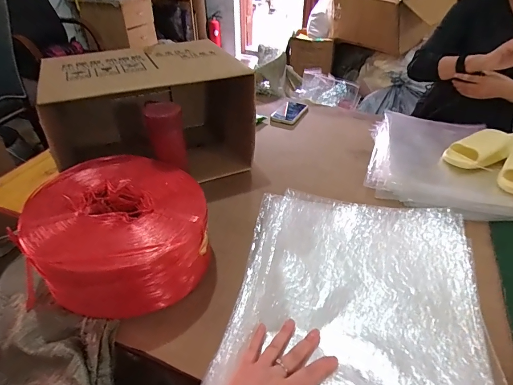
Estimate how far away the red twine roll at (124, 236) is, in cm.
56.4
